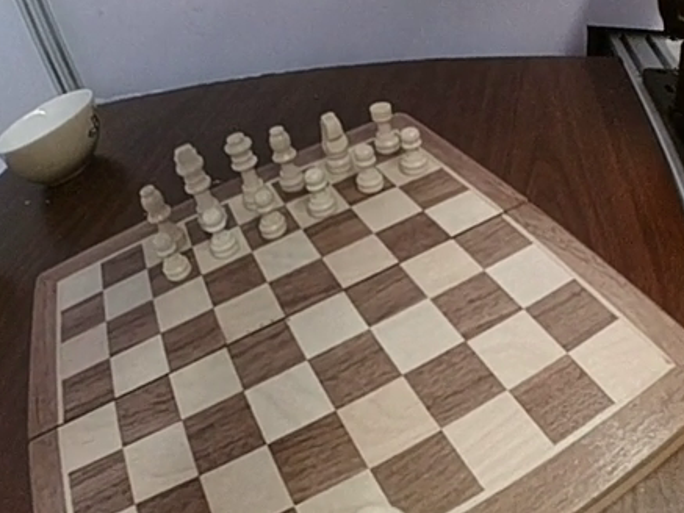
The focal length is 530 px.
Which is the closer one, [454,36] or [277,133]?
[277,133]

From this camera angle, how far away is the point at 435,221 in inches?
10.80

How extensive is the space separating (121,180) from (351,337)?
1.052 feet

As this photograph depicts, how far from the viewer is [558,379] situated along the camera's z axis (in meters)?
0.189

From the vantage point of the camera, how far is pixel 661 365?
18.1 centimetres

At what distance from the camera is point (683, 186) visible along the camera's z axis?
28.9cm

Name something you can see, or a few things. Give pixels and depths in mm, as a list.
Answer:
- board [633, 419]: 168 mm

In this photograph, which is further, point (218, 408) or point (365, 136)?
point (365, 136)

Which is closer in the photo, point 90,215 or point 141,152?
point 90,215

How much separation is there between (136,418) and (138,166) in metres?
0.309

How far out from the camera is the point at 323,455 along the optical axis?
18.8 centimetres

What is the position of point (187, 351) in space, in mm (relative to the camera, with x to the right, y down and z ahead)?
(-75, 45, 242)

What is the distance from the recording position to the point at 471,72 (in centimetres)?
46.5

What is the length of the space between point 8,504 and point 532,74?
1.679 ft

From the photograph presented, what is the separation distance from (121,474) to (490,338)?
167 millimetres

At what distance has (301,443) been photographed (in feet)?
0.636

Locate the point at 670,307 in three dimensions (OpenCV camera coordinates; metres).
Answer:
(0.165, 0.025, 0.228)

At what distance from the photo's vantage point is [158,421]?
0.214 meters
